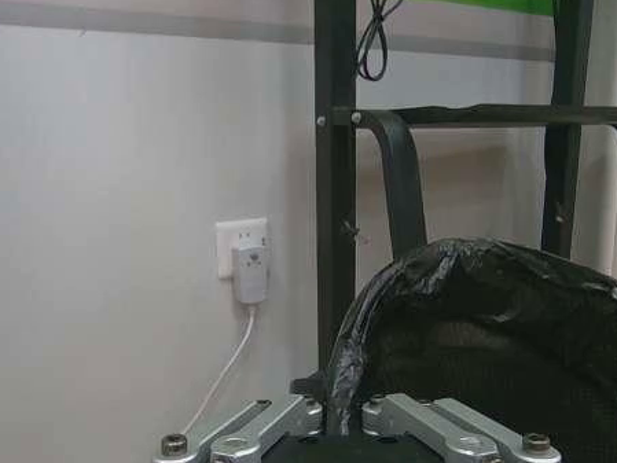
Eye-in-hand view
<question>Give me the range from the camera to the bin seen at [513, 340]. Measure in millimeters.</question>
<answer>281 millimeters</answer>
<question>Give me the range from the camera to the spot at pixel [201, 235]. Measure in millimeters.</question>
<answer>787 millimeters</answer>
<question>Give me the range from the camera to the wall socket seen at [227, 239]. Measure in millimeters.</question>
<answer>801 millimeters</answer>
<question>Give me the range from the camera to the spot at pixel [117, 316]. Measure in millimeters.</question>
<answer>742 millimeters</answer>
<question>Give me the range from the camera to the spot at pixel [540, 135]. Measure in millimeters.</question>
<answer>1097 millimeters</answer>
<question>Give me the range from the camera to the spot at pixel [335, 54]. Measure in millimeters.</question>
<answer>698 millimeters</answer>
